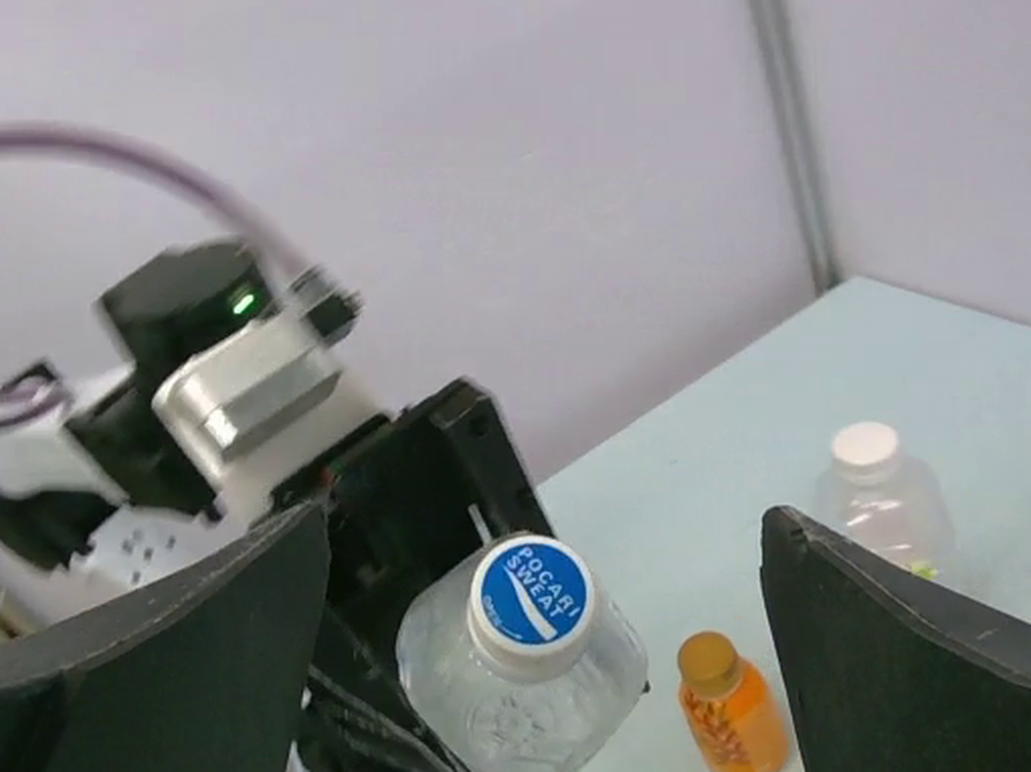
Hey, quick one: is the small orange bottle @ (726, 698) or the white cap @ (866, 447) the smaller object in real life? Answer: The white cap
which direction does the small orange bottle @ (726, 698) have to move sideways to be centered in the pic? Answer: Left
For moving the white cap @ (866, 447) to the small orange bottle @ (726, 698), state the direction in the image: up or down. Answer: Down
